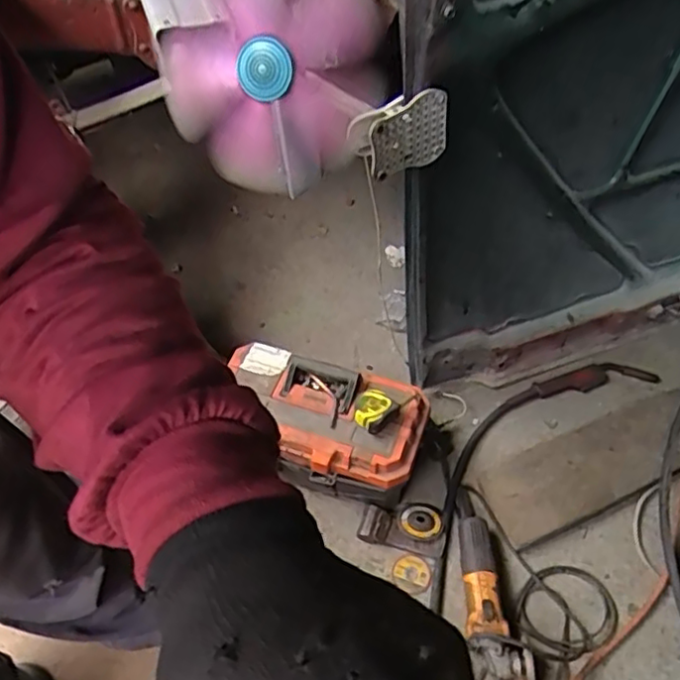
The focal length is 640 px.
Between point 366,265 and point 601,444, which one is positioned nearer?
point 601,444

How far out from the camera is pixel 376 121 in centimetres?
84.8

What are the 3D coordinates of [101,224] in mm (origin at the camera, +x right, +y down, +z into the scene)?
(-118, -57, 315)

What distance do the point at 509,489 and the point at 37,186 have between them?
1120 millimetres

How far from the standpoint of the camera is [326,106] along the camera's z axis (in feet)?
2.974

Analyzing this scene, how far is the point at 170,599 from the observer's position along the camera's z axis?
0.218 metres

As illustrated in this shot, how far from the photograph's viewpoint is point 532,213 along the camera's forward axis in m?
1.147

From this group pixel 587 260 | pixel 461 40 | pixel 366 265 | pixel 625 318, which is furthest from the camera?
pixel 366 265

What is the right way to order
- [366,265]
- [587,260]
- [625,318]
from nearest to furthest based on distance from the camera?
[587,260] < [625,318] < [366,265]

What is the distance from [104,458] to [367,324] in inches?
50.54

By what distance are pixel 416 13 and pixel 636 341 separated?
1.004m

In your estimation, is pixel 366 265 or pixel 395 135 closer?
pixel 395 135

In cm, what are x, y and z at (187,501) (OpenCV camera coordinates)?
(-5.5, 5.8, 23.1)

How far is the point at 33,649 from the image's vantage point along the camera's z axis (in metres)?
1.101

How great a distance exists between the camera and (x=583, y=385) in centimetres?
140.7

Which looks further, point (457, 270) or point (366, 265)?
point (366, 265)

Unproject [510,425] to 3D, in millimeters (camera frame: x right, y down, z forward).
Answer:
(362, 181, 1349)

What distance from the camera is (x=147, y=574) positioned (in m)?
0.227

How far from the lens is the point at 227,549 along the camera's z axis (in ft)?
0.723

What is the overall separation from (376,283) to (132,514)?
1362 millimetres

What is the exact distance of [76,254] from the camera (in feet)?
0.982

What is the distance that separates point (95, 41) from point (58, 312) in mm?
1183

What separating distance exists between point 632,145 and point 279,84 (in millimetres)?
745
